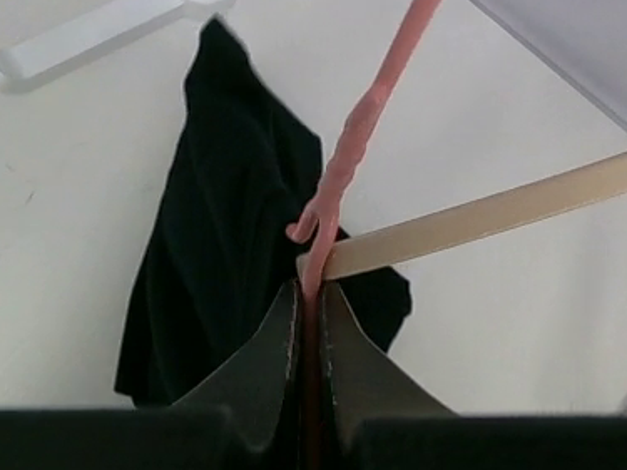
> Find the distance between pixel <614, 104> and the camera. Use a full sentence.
In this image, the depth of pixel <614, 104> is roughly 616 millimeters.
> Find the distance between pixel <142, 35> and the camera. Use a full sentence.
In this image, the depth of pixel <142, 35> is roughly 531 millimeters.
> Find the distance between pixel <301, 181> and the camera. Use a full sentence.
In this image, the depth of pixel <301, 181> is roughly 510 millimeters.
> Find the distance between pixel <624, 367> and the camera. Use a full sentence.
In this image, the depth of pixel <624, 367> is roughly 562 millimeters.
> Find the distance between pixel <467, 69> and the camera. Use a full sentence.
In this image, the depth of pixel <467, 69> is roughly 595 millimeters.
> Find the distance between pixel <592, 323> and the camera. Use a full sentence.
In this image, the depth of pixel <592, 323> is roughly 564 millimeters.
